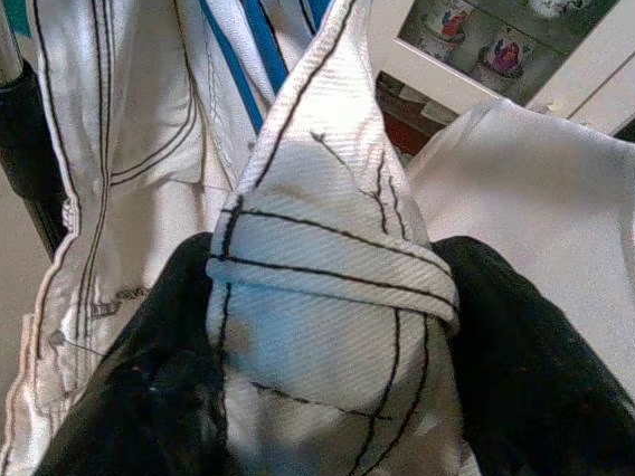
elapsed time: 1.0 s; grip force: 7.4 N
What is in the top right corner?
A white-framed glass cabinet
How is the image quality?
Grainy and a bit soft
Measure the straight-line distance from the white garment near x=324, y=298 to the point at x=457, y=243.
Just about 0.033 meters.
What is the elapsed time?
The elapsed time is 1.0 s.
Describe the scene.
Two dark gripper fingers reach in from the bottom, on either side of a piece of white fabric with dark stitching and a belt loop. More white fabric with dark seams hangs on the left, beside some blue strips. At the upper right, decorated cups or similar containers sit behind glass in a white-framed cabinet.
